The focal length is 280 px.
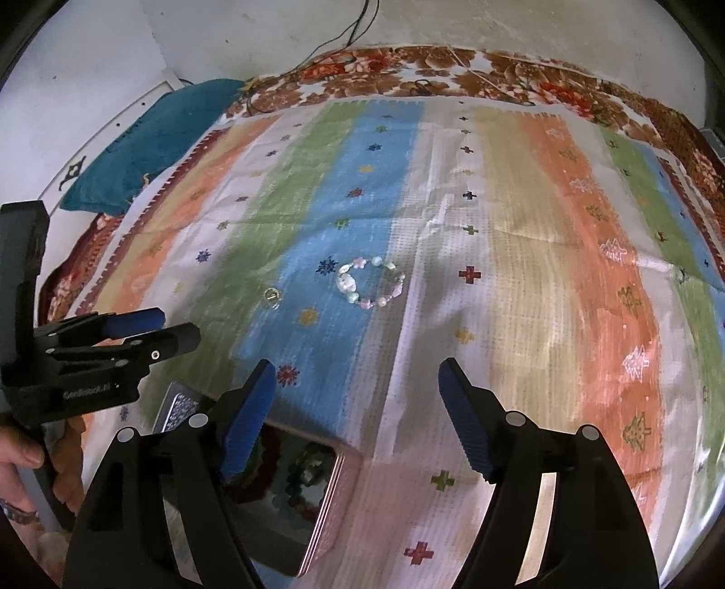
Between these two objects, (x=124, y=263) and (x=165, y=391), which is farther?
(x=124, y=263)

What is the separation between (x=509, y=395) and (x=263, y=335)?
8.69 inches

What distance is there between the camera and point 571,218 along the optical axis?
0.250 metres

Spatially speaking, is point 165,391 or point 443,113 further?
point 443,113

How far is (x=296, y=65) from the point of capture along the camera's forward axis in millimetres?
666

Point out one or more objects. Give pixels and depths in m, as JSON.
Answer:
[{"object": "open box", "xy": [335, 494], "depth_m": 0.125}]

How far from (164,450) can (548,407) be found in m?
0.234

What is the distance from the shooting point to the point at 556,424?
159 mm

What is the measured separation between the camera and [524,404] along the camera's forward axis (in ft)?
0.570

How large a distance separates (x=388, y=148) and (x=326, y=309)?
0.273 metres

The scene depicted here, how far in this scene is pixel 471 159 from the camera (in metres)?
0.331

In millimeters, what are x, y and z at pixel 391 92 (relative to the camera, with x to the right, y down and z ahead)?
(68, -474, 520)

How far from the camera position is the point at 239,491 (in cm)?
17.1

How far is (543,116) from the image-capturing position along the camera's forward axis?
1.276 feet

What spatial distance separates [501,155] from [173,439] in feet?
1.465

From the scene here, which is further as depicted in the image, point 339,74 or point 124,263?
point 339,74

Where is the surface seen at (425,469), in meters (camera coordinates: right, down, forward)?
(0.044, 0.120, 0.163)

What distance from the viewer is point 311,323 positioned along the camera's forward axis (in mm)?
250
